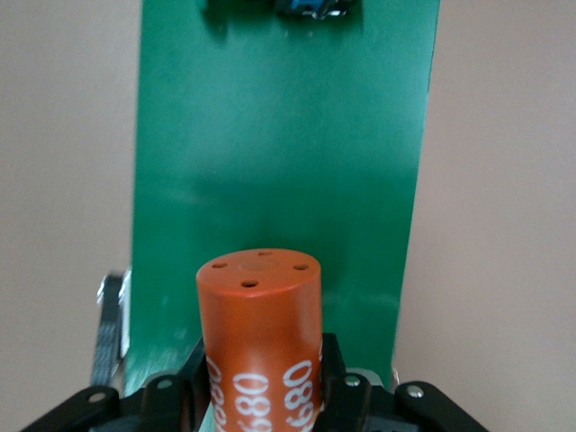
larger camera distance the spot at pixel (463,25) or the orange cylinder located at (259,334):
the spot at pixel (463,25)
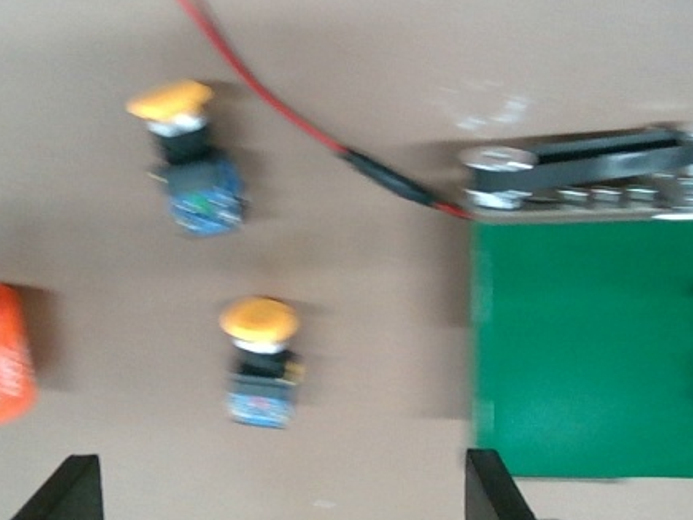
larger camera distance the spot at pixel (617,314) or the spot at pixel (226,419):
the spot at pixel (226,419)
